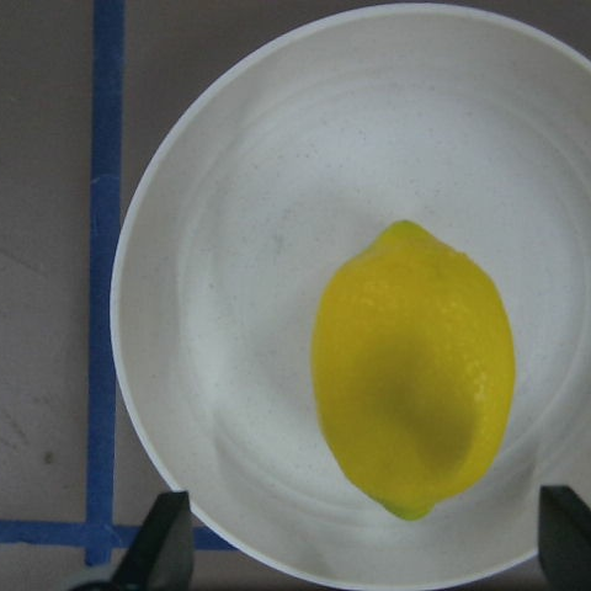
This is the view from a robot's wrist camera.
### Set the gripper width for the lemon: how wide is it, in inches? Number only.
2.6

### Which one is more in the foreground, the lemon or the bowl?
lemon

